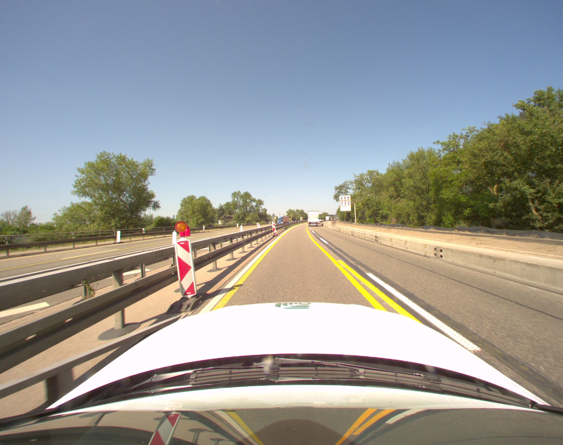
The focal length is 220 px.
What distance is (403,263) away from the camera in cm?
733

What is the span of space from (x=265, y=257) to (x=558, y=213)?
677 inches

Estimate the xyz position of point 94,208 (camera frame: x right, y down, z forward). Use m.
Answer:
(-25.11, -1.93, 31.16)

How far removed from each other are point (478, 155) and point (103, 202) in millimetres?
40986

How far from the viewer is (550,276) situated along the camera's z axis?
170 inches

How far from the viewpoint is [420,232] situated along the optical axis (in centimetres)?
1878

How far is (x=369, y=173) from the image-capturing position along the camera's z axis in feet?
193

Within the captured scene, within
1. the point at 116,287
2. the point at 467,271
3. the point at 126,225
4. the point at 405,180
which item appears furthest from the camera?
the point at 405,180

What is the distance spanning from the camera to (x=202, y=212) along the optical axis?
55.9 meters

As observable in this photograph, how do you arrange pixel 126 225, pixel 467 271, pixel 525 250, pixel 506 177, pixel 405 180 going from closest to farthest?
pixel 467 271, pixel 525 250, pixel 506 177, pixel 126 225, pixel 405 180

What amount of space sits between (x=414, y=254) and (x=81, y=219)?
38.3m

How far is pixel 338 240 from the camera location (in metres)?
15.4

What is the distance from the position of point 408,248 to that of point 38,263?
720 inches

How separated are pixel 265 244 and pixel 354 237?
304 inches

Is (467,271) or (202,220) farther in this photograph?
(202,220)

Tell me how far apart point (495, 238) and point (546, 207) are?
4.72m

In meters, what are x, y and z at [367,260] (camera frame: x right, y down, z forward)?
(3.08, 1.34, 7.85)

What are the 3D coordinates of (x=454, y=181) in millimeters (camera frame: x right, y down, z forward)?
(15130, -3490, 18766)

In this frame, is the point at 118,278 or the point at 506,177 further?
the point at 506,177

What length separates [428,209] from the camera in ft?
87.7

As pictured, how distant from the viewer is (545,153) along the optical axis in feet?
46.5

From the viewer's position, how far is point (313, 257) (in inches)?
345

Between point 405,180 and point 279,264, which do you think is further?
point 405,180
